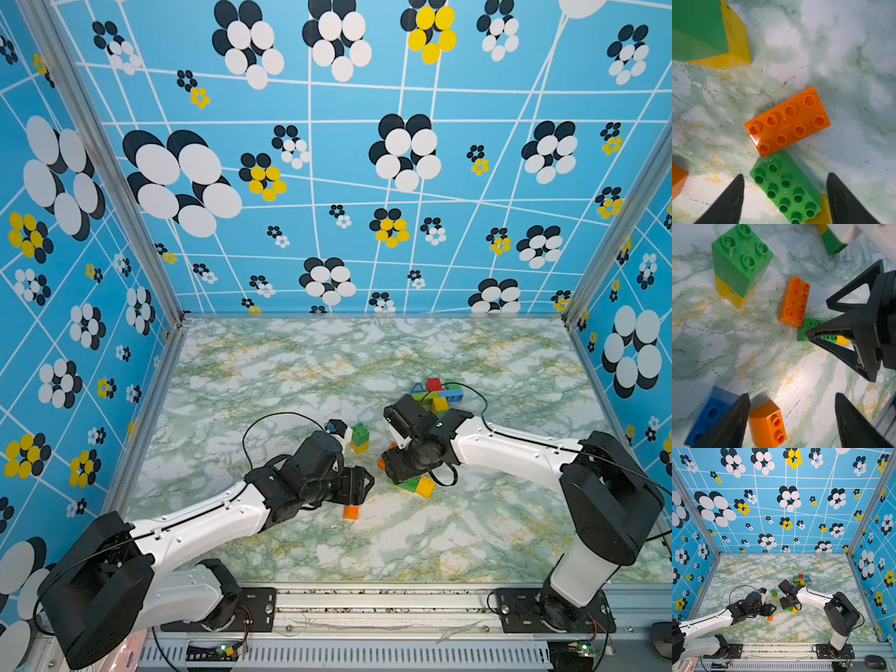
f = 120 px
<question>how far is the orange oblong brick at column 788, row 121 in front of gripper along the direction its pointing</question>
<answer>About 2.2 cm</answer>
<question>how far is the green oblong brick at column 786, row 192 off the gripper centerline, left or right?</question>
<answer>0.3 cm right</answer>
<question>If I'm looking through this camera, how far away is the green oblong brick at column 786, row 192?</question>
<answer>About 10.6 cm</answer>
